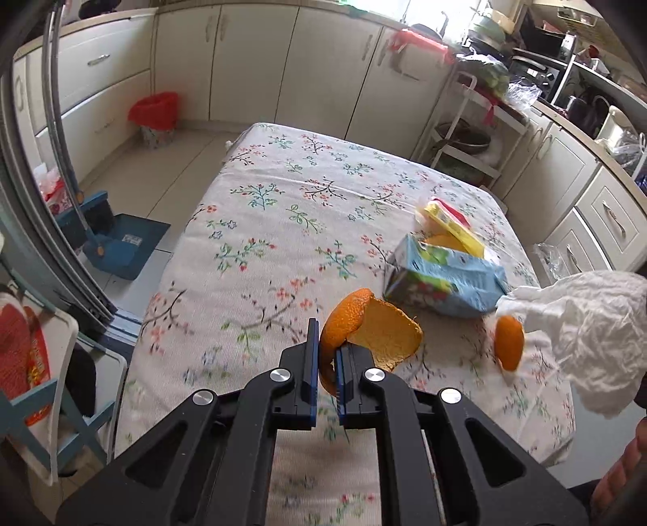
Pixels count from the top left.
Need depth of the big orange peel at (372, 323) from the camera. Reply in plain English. Its depth is about 0.127 metres.
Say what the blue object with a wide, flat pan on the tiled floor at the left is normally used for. It looks like a dustpan, which is used to collect dirt and debris swept up from the floor.
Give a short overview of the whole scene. A black two-jawed gripper reaches over a cloth-covered table in a kitchen, with a piece of orange peel at its tips. Packaging and another orange piece lie on the table, and a crumpled white cloth or bag is at its right edge. White cabinets, a cluttered counter and a small shelf rack stand around it.
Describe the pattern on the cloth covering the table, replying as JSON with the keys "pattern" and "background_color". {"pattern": "small floral sprigs and branches", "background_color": "off-white"}
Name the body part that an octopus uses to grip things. An octopus grips things with the suckers on its arms.
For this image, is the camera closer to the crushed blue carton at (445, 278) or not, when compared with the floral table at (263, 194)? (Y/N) Y
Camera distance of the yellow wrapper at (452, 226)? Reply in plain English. Approximately 0.283 metres.
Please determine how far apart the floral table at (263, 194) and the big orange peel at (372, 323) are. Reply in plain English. It's about 0.190 metres.
